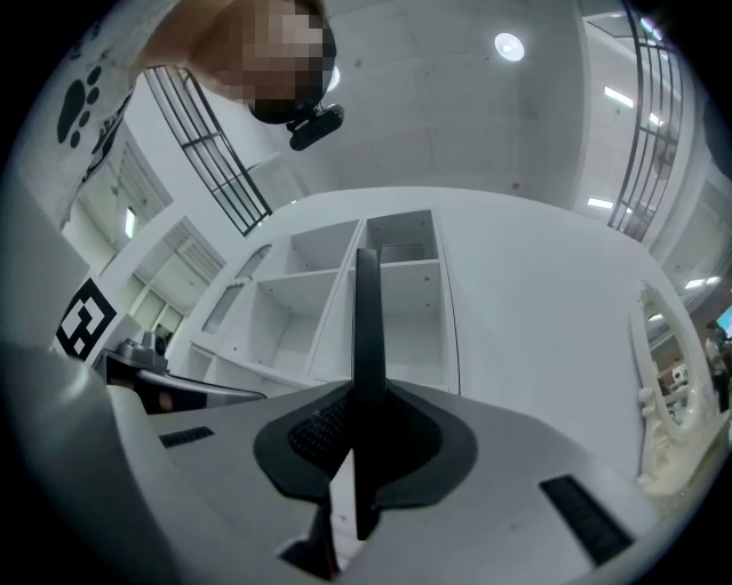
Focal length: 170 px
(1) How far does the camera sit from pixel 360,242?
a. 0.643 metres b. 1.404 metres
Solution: a
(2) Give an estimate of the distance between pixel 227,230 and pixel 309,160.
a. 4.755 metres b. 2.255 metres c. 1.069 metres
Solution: b
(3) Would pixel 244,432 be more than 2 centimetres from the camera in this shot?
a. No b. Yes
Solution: b
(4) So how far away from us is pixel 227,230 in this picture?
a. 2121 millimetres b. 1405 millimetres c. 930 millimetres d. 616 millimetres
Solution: a
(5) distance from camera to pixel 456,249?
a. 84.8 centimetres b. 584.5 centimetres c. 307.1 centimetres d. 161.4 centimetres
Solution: a
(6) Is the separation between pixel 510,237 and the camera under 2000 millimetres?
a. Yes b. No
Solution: a
